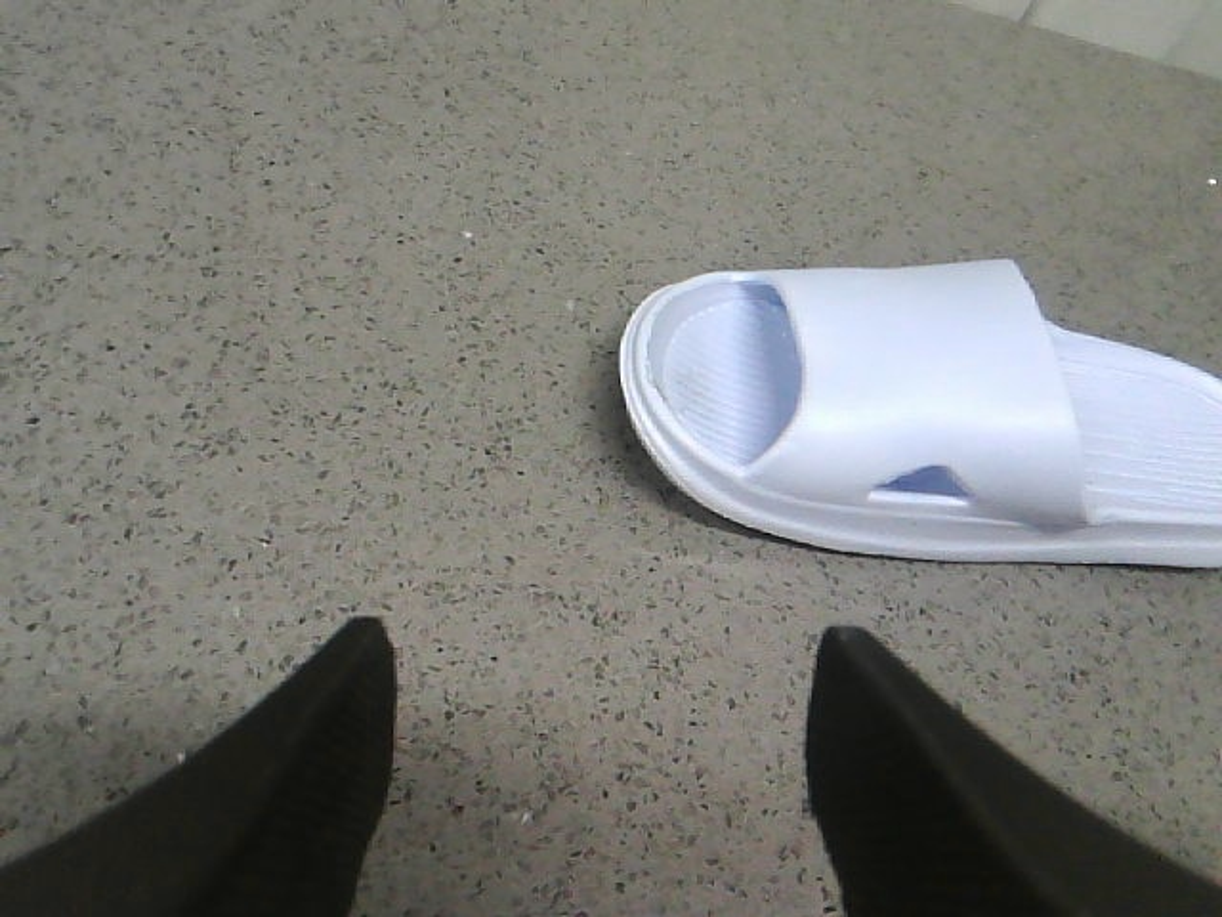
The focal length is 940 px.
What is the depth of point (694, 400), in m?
0.27
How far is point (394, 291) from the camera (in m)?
0.30
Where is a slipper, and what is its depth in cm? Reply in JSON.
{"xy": [902, 411], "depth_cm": 26.8}
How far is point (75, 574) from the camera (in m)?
0.23
